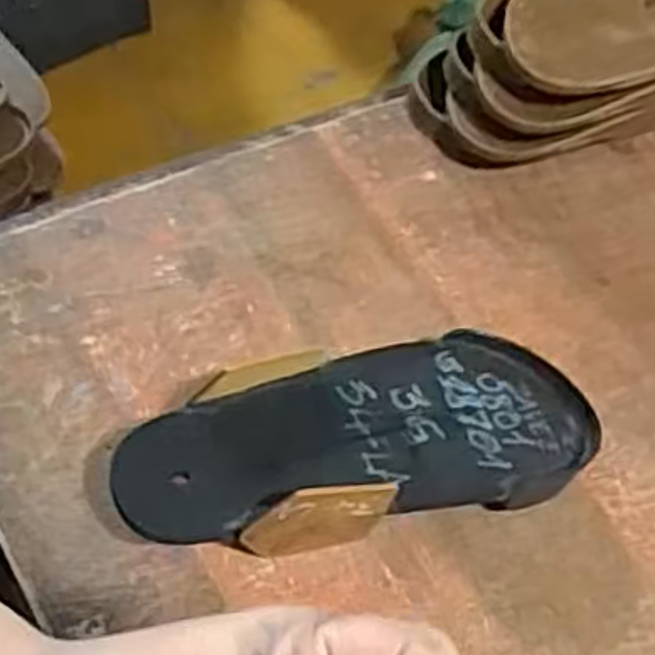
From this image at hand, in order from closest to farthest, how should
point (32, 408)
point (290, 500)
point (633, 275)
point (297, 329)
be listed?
point (290, 500) → point (32, 408) → point (297, 329) → point (633, 275)

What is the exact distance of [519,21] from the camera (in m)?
0.644

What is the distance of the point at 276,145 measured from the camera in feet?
2.193

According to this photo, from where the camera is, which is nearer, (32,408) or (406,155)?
(32,408)

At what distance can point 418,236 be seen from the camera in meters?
0.636

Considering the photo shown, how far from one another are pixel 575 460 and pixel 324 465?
0.128m

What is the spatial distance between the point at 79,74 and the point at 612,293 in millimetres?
958

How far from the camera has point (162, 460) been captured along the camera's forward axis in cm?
48.7

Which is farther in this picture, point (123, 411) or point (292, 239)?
point (292, 239)

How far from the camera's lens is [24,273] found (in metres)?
0.580

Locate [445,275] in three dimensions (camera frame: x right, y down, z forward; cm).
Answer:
(6.6, -2.9, 62.3)

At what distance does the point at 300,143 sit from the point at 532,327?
0.613 feet

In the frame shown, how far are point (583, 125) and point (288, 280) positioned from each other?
19.4cm

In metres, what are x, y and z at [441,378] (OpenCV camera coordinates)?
(0.058, 0.027, 0.550)

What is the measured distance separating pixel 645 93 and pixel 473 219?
0.119 m

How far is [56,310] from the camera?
0.570 meters

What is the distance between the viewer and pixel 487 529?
1.744 ft

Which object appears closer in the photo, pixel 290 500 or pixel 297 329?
pixel 290 500

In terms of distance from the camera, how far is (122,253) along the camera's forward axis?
23.52 inches

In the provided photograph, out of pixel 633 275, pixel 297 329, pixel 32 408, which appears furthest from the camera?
pixel 633 275

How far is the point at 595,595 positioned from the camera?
52.3cm

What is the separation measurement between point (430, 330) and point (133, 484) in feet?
0.664

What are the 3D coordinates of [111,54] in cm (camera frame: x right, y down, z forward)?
(-29.7, -37.1, 143.1)
